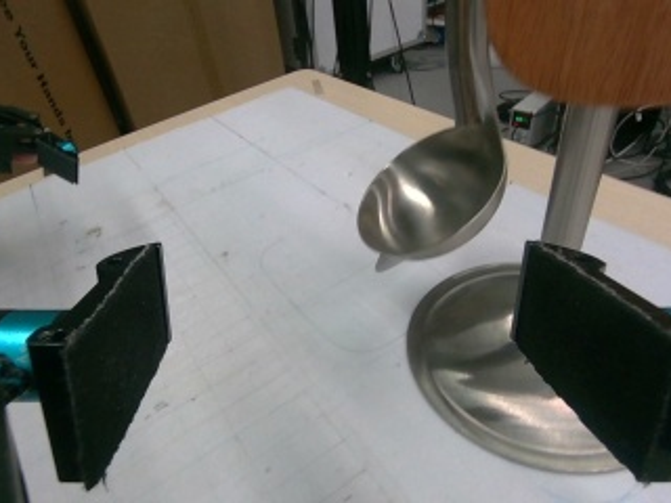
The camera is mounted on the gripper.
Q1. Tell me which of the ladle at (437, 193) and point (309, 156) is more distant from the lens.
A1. Point (309, 156)

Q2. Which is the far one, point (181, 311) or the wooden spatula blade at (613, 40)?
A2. Point (181, 311)

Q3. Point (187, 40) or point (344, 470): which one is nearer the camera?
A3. Point (344, 470)

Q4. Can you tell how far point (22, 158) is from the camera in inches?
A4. ~13.1 inches

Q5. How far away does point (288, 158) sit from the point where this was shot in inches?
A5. ~19.8 inches

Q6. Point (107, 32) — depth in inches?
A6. ~60.8 inches

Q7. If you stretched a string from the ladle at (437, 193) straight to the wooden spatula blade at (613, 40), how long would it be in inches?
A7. ~3.4 inches

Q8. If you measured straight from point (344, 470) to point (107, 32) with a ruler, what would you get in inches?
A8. ~70.2 inches

